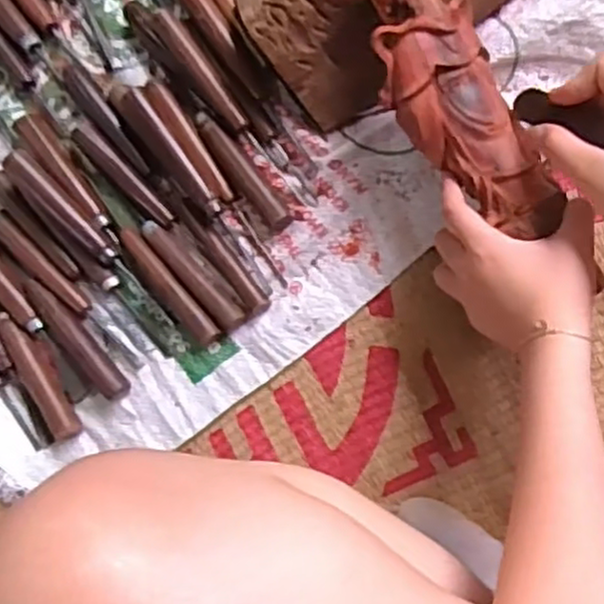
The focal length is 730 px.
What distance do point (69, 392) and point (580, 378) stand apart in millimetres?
433

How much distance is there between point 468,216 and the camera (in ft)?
1.534

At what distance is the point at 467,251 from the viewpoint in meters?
0.466

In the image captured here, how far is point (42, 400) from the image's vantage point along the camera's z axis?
2.135 feet

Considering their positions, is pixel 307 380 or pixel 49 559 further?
pixel 307 380

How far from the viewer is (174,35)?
0.589m

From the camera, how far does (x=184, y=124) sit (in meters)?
0.605

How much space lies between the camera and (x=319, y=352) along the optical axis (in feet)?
1.949

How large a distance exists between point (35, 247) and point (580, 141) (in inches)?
17.61

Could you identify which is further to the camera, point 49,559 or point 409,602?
point 409,602

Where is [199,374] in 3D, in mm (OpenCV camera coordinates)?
(-79, 63, 621)

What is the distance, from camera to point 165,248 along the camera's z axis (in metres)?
0.619

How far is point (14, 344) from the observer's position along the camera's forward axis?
2.160ft

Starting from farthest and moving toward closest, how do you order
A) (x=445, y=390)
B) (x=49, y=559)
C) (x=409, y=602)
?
(x=445, y=390) > (x=409, y=602) > (x=49, y=559)

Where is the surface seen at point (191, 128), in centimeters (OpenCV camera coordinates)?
(-8.0, -13.2, 60.6)

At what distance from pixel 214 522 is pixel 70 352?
38.8 cm

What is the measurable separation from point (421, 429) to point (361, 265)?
0.139m

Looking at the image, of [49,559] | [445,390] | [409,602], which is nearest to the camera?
[49,559]

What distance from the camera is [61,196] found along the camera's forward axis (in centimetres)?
62.7

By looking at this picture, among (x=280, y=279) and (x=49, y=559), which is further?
(x=280, y=279)

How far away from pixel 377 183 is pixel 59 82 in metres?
0.272

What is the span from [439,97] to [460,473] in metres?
0.284

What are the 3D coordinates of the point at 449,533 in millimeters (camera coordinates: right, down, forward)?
(112, 175, 525)
